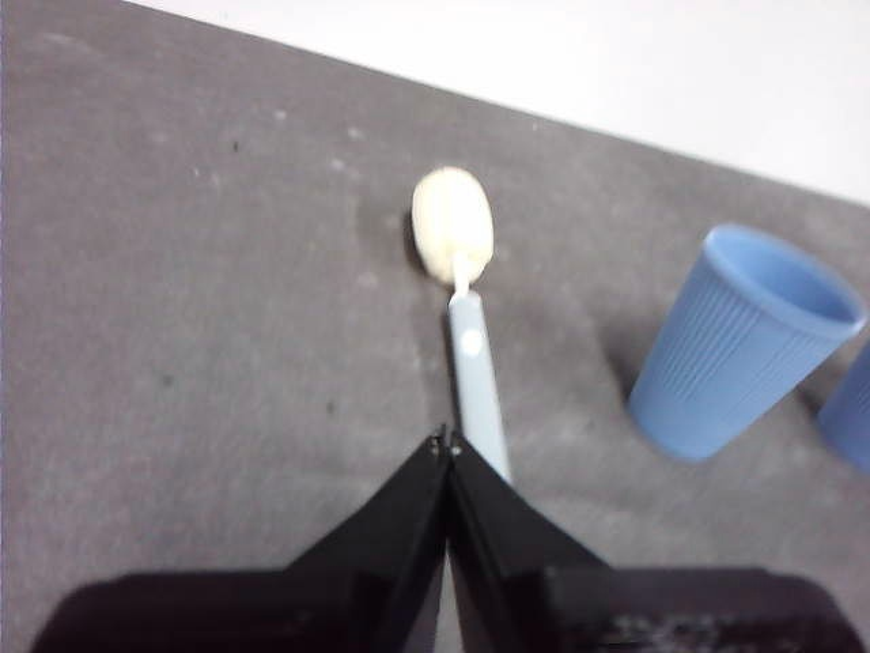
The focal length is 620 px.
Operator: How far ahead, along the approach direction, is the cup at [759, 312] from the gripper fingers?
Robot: Approximately 15.2cm
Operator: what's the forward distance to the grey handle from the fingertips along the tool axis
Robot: Approximately 18.2cm
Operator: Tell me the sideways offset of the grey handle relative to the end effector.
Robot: Right by 1.4cm
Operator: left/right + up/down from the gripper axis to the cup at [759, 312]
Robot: Right by 14.3cm / down by 2.1cm
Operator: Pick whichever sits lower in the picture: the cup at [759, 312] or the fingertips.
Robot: The fingertips
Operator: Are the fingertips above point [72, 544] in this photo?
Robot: Yes
